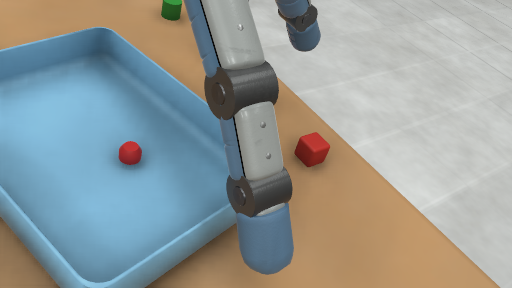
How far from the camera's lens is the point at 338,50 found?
209.9 centimetres

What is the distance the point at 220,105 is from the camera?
0.155 meters

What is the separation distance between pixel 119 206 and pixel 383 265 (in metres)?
0.139

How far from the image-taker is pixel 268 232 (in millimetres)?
159

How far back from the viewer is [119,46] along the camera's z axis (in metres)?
0.317

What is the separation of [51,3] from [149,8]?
0.244 feet

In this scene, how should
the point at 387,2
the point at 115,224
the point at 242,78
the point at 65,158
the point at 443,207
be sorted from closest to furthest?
the point at 242,78 → the point at 115,224 → the point at 65,158 → the point at 443,207 → the point at 387,2

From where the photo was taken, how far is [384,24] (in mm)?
2425

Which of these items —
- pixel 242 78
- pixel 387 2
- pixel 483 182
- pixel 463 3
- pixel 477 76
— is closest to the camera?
pixel 242 78

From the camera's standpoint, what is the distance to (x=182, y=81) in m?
0.337

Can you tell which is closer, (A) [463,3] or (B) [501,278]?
(B) [501,278]

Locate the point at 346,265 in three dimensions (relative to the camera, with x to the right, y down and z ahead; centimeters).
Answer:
(4.6, 6.2, 25.0)

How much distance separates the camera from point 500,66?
7.802 ft

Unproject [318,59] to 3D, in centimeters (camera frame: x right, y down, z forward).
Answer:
(25.5, -34.5, 199.8)

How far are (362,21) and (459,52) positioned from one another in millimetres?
496

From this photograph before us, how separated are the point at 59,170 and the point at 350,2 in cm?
247.4

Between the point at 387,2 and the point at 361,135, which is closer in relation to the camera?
the point at 361,135

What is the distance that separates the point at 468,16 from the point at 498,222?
168.6 cm

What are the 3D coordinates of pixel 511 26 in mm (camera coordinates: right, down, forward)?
(1482, -681, 2842)

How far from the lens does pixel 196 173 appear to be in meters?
0.271

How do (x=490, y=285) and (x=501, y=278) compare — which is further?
(x=501, y=278)

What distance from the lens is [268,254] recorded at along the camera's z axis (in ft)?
0.527
